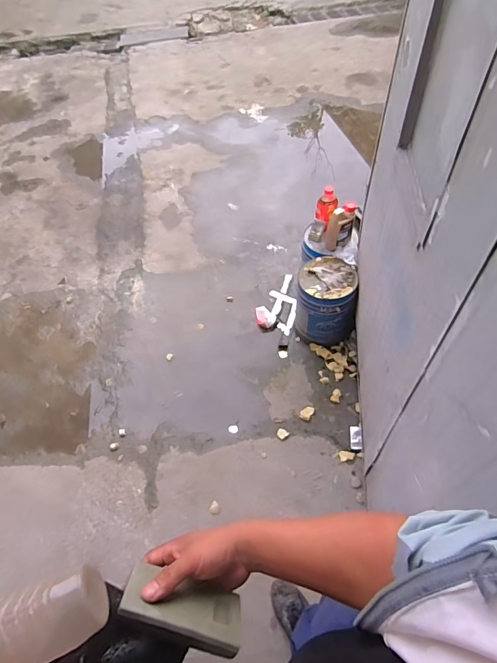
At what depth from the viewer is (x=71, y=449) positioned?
1.671 m

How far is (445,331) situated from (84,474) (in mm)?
1462

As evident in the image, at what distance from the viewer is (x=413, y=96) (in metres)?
1.009

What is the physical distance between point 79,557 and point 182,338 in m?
1.027

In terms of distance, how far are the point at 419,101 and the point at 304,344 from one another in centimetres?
114.6

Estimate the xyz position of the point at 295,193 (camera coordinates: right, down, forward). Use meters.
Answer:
(0.315, -0.917, 2.597)

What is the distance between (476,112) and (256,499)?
1311 mm

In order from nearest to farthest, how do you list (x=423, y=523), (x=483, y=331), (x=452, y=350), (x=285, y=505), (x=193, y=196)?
(x=423, y=523) → (x=483, y=331) → (x=452, y=350) → (x=285, y=505) → (x=193, y=196)

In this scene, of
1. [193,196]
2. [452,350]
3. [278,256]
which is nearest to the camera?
[452,350]

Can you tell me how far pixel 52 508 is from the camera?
149.0 centimetres

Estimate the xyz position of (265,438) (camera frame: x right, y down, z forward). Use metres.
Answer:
(0.070, 0.453, 1.650)

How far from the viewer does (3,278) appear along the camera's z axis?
2.318m

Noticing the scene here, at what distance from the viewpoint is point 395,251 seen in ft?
3.606

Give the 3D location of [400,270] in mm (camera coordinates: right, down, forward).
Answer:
(404, -163, 1036)

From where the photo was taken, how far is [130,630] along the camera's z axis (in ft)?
1.339

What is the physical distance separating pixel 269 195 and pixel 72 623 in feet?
8.302

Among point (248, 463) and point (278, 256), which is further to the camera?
point (278, 256)

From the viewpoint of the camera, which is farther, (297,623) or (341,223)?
(341,223)

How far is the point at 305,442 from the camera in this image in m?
1.615

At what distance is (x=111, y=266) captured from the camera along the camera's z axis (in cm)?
236.6

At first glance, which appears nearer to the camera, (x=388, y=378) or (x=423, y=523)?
(x=423, y=523)

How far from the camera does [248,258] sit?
2305mm

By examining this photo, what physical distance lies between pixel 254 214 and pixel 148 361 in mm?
1213
